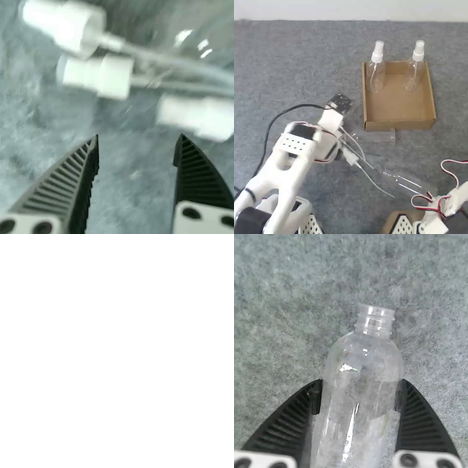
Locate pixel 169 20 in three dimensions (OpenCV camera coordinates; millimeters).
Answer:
(28, -51, 118)

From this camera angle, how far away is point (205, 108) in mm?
121

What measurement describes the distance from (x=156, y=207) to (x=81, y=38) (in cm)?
11.8

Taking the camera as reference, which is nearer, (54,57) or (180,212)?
(180,212)

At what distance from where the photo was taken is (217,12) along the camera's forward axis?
0.375 ft

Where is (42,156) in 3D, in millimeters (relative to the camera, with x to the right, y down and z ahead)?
(-48, 25, 144)

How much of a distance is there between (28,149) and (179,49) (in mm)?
111

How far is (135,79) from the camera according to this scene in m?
0.125

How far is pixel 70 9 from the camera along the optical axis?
0.343 feet

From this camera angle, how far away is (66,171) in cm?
10.0

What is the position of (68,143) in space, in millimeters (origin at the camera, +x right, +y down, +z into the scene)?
(-31, 17, 140)

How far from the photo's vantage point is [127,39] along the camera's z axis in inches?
4.82

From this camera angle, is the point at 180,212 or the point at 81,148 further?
the point at 81,148

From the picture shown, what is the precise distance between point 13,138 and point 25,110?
0.021 meters

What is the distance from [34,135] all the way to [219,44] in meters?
0.120

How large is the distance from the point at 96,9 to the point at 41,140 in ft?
0.276

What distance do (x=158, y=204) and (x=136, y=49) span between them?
4.04 inches

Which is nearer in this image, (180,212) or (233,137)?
(180,212)

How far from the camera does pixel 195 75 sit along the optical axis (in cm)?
12.5

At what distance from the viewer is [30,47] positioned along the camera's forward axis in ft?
0.412

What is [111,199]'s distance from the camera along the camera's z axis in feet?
0.500
